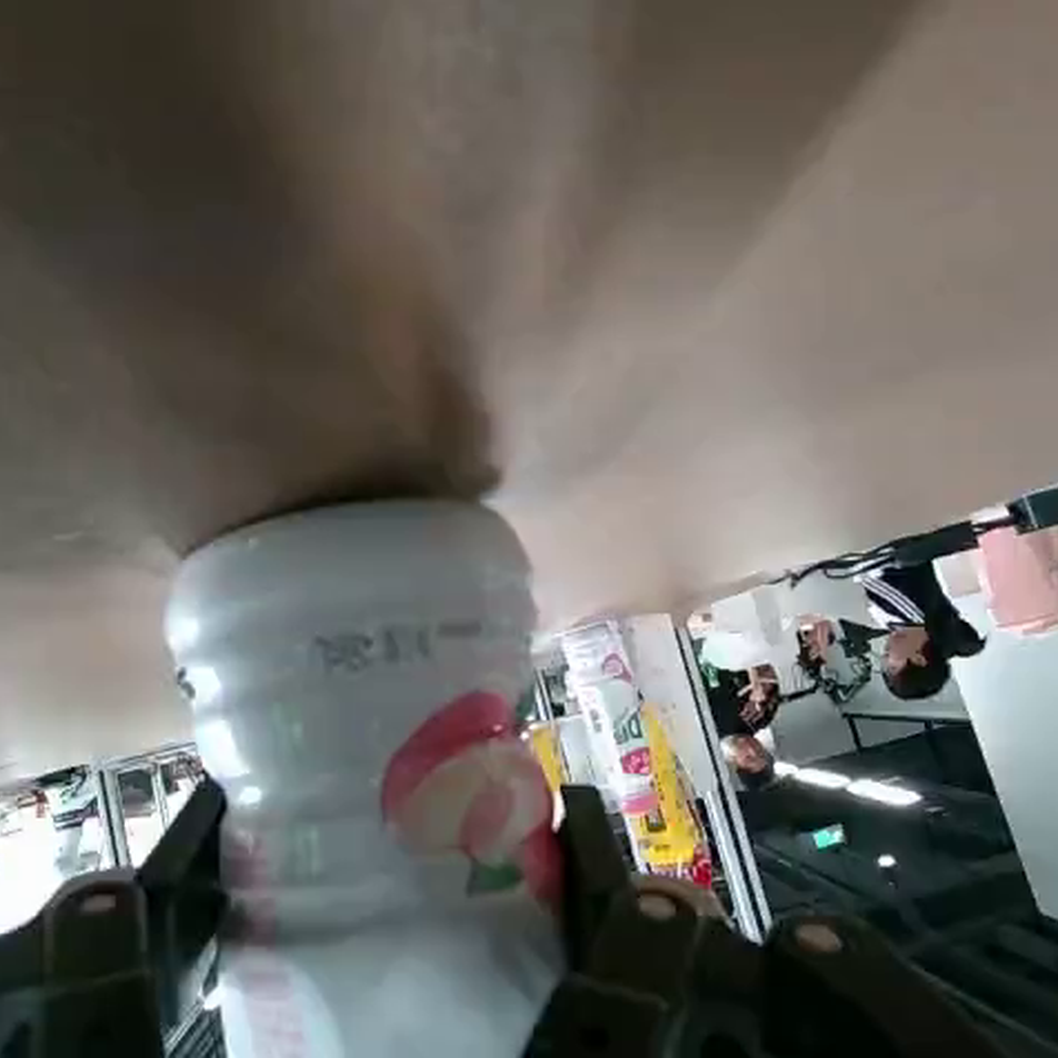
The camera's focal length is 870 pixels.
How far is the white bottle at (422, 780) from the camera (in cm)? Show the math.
True span ≈ 4.4 cm
Opposite edges: (229, 801), (539, 768)
Apparent span = √((539 − 229)² + (801 − 768)²) = 312 px
Distance from the camera = focal length × true span ÷ apparent span = 870 × 4.4 ÷ 312 = 12.3 cm
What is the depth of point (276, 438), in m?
0.10
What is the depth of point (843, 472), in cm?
23.5
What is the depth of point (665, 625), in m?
1.01
